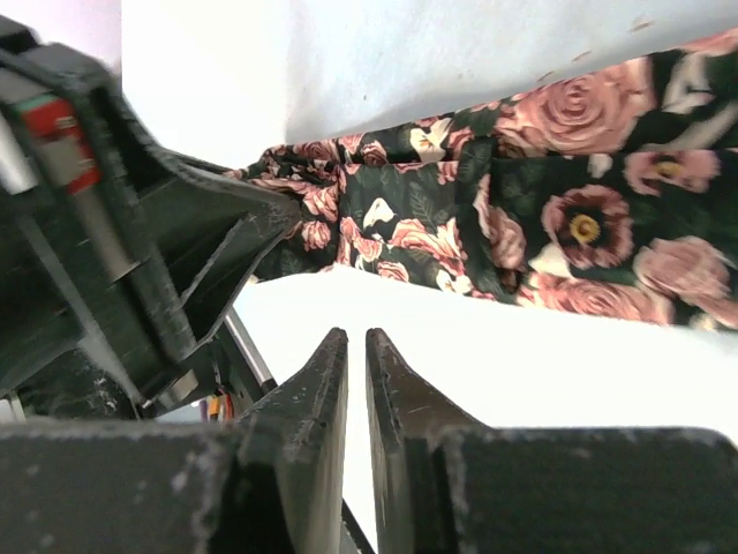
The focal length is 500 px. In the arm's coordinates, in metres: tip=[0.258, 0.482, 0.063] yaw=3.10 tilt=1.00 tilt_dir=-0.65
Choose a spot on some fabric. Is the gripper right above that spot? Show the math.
Fabric: pixel (623, 195)
Where the gripper would land: (463, 295)
Error right in the picture ≈ 0.051 m
Error up in the picture ≈ 0.045 m
Picture right, in the arm's axes = (cos(yaw), sin(yaw)) = (cos(3.10), sin(3.10)) = (-0.999, 0.042)
Picture up, in the arm's axes = (-sin(yaw), cos(yaw)) = (-0.042, -0.999)
Move = error right * picture right + error up * picture up = 0.051 * (-0.999, 0.042) + 0.045 * (-0.042, -0.999) = (-0.053, -0.043) m
Goal = tip + move = (0.258, 0.482) + (-0.053, -0.043) = (0.205, 0.439) m
Length of the move = sqrt((-0.053)^2 + (-0.043)^2) = 0.068 m
Lined up (within 0.02 m)? 0.068 >= 0.02, so no
